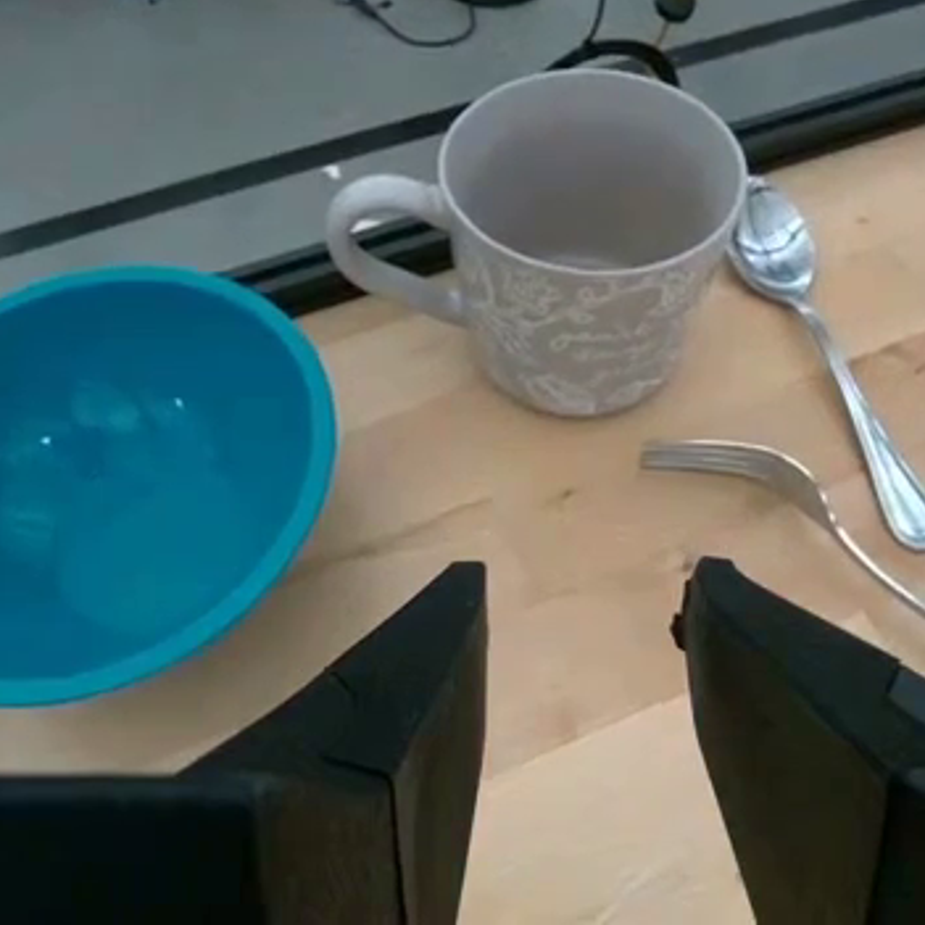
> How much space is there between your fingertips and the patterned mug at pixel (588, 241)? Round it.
28 cm
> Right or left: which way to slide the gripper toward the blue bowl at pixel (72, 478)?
left
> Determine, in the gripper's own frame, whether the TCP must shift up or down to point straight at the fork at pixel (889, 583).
down
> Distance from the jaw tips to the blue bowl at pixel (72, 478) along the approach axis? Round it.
19 cm
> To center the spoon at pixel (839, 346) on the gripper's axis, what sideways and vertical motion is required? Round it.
right: 13 cm, down: 2 cm
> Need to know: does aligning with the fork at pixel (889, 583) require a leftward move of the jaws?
no
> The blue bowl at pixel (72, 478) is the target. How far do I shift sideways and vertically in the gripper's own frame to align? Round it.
left: 16 cm, down: 6 cm
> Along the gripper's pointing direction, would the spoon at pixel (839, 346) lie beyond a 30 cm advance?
no
